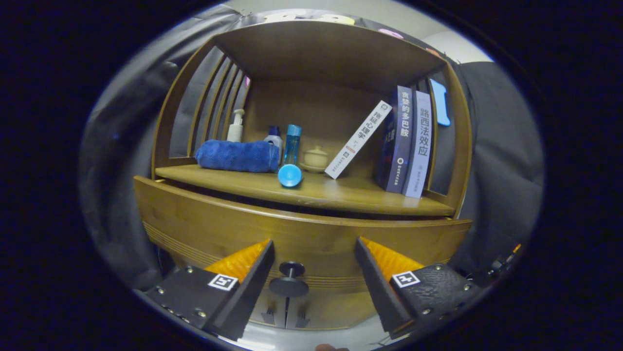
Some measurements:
Input: Which has the larger distance to the camera, the spot at <428, 135> or the drawer at <292, 234>?
Output: the spot at <428, 135>
Input: Which has the lower depth value, the spot at <385, 74> or the spot at <371, 286>?
Output: the spot at <371, 286>
Input: Range to the spot at <292, 209>?
Output: about 19.0 cm
Input: How far into the scene is the spot at <429, 267>, counting from the camera?
Output: about 6.7 cm
